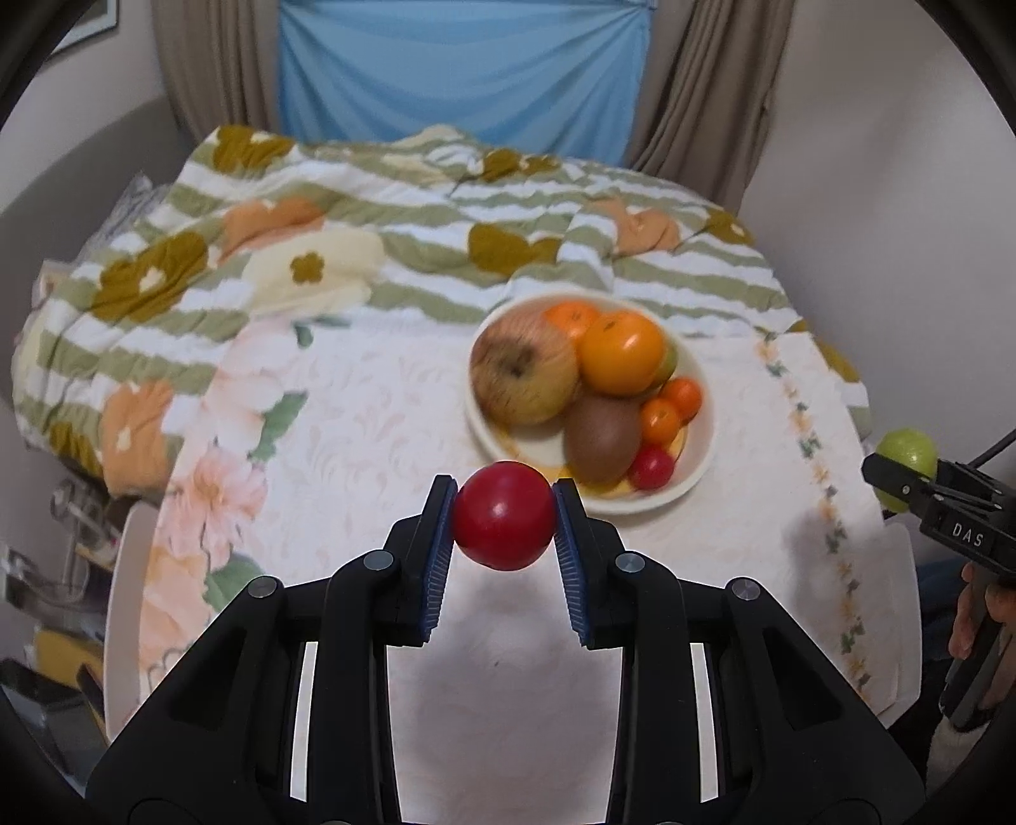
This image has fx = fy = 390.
the depth move for the orange at pixel (622, 348) to reach the small red tomato at pixel (506, 514), relative to the camera, is closer
Toward the small red tomato at pixel (506, 514), the orange at pixel (622, 348) must move in the image in this vertical direction: down.
